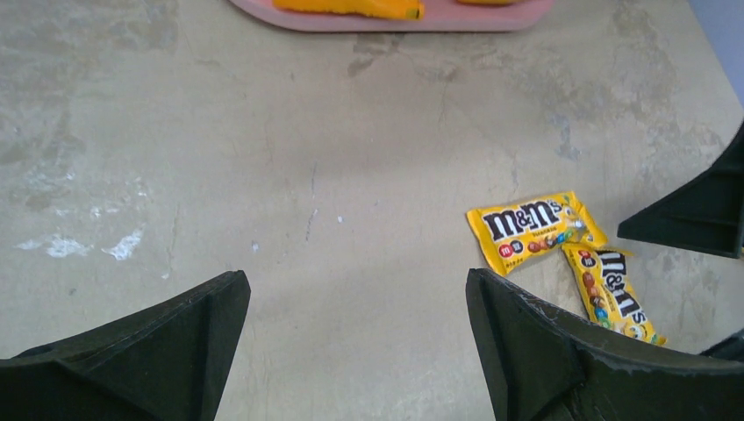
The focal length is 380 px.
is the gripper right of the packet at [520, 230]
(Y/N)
N
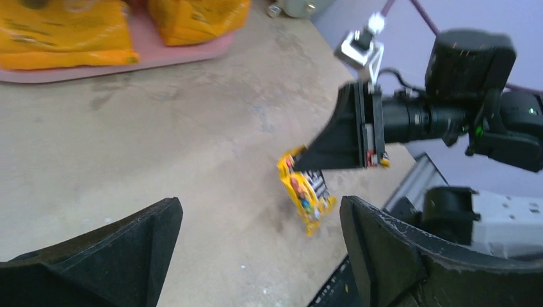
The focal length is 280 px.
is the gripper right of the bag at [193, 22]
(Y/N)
Y
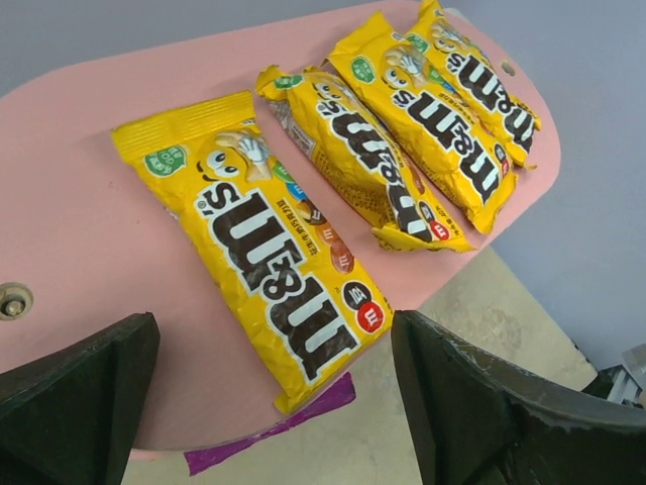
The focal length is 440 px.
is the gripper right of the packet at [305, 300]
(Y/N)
N
